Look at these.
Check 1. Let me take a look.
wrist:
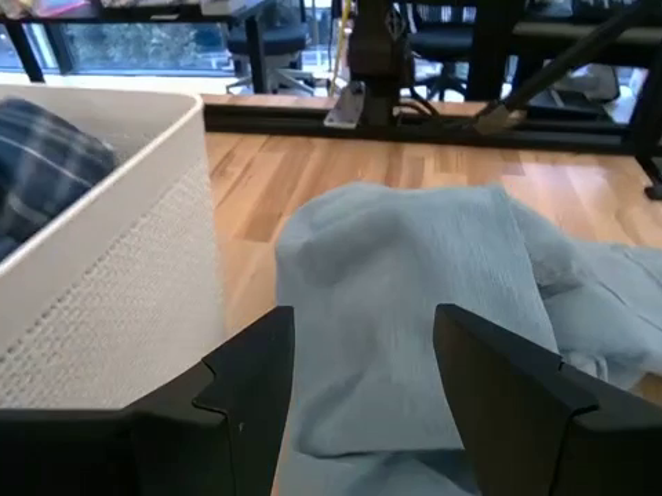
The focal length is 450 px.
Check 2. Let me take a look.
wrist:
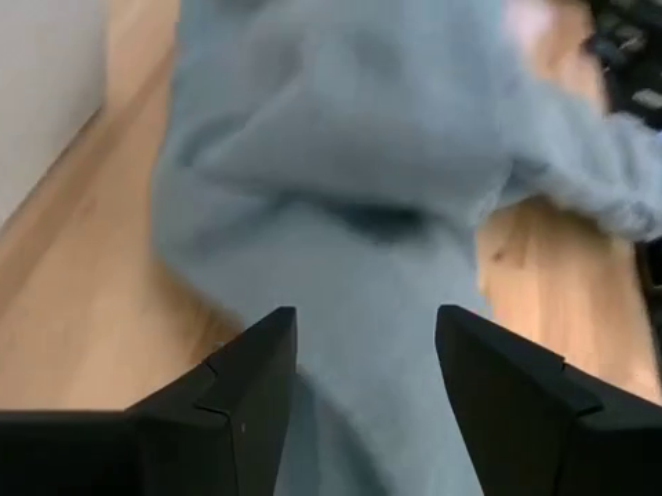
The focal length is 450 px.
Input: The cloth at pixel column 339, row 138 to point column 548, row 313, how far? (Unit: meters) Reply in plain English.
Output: 0.233 m or so.
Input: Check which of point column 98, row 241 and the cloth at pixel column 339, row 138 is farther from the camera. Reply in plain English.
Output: Point column 98, row 241 is further.
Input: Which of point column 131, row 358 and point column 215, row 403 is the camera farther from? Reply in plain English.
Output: point column 131, row 358
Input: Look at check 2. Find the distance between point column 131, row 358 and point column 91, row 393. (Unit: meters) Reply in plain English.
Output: They're about 0.024 m apart.
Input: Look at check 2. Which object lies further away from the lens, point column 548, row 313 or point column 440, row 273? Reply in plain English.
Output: Point column 548, row 313 sits farther back.
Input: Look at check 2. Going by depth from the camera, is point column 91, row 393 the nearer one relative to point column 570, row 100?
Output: yep
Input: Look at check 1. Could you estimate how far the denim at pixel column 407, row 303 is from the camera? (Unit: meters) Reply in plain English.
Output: Around 0.228 m.
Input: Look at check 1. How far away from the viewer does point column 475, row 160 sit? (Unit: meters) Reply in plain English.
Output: It's about 0.639 m away.
